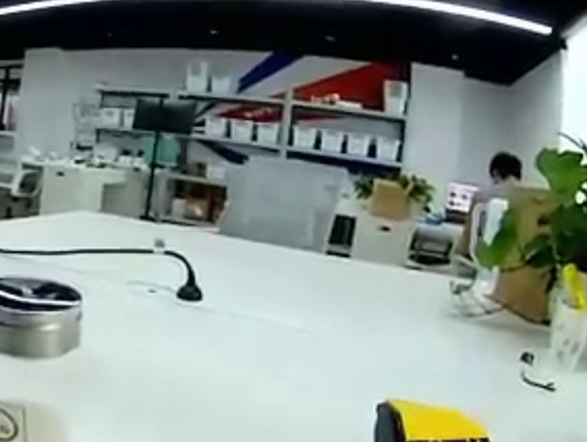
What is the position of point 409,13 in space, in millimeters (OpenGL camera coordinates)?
(1414, 2174, -4317)

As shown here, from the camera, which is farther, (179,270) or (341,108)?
(341,108)

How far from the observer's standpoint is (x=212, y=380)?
1.232 feet

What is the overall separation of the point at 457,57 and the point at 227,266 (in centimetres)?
512.9

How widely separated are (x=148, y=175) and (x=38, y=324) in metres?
4.556

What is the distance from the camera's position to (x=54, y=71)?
15.214ft

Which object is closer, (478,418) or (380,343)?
(478,418)

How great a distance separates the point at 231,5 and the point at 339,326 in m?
4.786

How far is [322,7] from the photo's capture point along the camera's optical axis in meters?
4.482

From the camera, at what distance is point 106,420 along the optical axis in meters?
0.271

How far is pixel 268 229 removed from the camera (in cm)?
167.0

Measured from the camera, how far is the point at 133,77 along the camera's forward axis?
16.005 feet

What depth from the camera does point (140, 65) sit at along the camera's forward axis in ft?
15.993

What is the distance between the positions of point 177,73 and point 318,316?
195.22 inches

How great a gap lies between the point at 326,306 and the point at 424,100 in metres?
4.846

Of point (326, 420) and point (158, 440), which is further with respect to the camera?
point (326, 420)

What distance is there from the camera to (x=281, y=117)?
5.154 m

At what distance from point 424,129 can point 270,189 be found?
12.626 ft

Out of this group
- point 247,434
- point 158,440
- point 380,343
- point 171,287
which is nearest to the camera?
point 158,440

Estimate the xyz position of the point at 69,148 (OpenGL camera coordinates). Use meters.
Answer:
(-2.695, 0.904, -4.772)

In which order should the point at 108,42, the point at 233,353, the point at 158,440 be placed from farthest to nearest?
the point at 108,42, the point at 233,353, the point at 158,440

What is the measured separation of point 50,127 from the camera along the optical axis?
469.2 centimetres

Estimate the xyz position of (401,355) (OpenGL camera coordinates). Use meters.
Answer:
(0.143, -0.164, -0.522)
